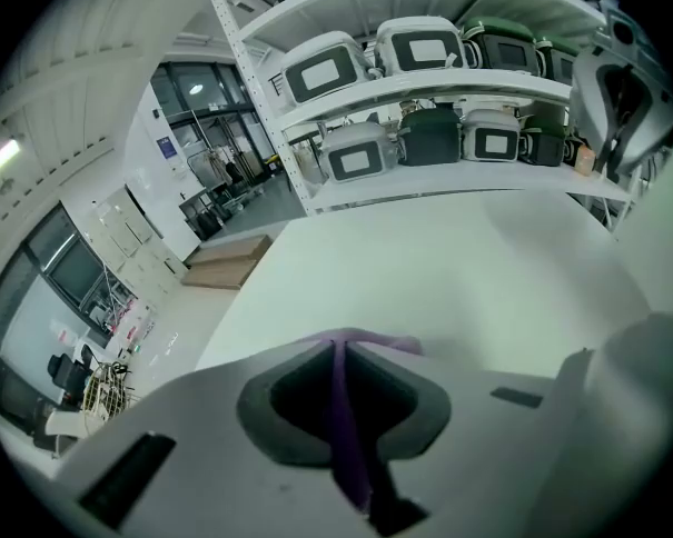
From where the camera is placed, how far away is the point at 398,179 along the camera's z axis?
0.640 m

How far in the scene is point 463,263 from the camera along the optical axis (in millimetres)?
150

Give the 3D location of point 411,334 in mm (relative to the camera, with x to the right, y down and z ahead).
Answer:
(60, 53, 124)

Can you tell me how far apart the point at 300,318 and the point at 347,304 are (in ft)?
0.170

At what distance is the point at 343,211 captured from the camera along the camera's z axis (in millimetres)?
322

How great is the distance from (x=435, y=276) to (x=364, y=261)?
8.3 cm

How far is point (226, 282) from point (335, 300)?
6.437 ft

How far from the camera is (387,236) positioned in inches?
8.76

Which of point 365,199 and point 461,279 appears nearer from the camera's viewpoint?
point 461,279

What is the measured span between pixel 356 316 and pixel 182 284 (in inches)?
127.68

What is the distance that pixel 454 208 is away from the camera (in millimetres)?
219

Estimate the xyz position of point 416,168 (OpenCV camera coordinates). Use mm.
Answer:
(375, -472, 666)

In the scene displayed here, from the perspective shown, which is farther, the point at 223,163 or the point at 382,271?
the point at 223,163

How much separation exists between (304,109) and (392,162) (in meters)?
0.475

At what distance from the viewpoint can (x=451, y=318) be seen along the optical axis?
0.120m

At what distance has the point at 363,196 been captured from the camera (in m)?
0.661

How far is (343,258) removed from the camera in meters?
0.218

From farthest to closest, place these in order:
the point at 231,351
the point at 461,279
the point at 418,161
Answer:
the point at 418,161
the point at 231,351
the point at 461,279

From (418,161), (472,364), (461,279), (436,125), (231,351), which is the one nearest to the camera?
(472,364)

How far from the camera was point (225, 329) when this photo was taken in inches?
7.62

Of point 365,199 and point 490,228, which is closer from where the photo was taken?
point 490,228

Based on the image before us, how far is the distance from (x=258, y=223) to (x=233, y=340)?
213.2 centimetres

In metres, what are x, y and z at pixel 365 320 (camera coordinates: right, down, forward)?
(0.026, 0.047, 0.147)
